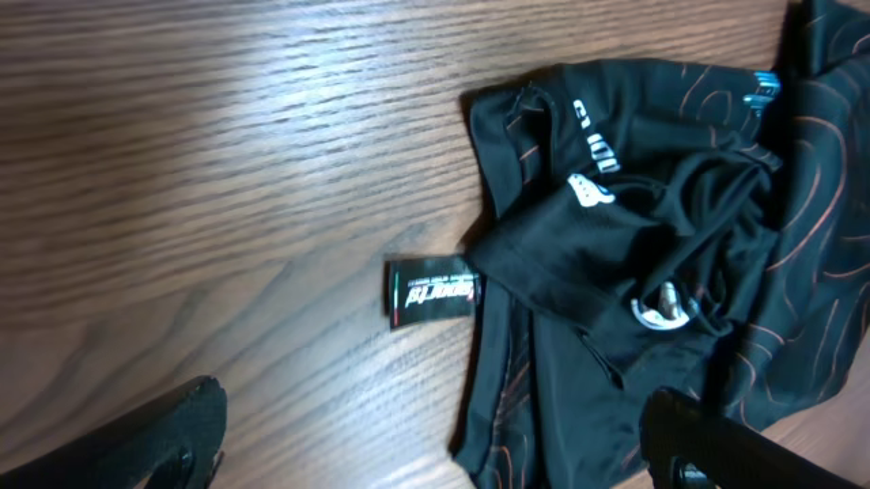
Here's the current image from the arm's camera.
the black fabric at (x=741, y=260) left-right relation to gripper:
Right
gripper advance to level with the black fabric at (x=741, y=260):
0.137 m
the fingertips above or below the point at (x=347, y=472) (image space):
Above
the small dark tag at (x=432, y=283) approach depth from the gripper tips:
0.092 m
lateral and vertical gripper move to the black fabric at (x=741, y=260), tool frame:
Right 0.164 m, down 0.038 m
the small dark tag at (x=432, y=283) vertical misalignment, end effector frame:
Down 0.025 m
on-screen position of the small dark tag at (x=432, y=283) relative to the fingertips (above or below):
Above
